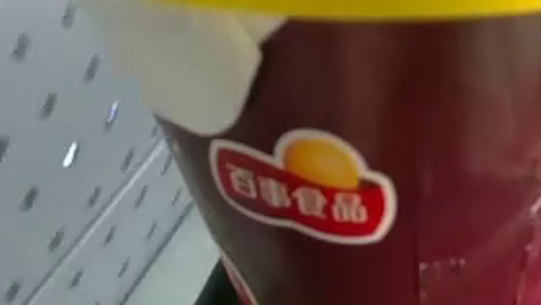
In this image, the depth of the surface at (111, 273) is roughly 311 millimetres.
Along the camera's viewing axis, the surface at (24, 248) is 259 millimetres out.
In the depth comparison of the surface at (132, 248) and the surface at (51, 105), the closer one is the surface at (51, 105).
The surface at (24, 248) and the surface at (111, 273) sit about 59 millimetres from each other.
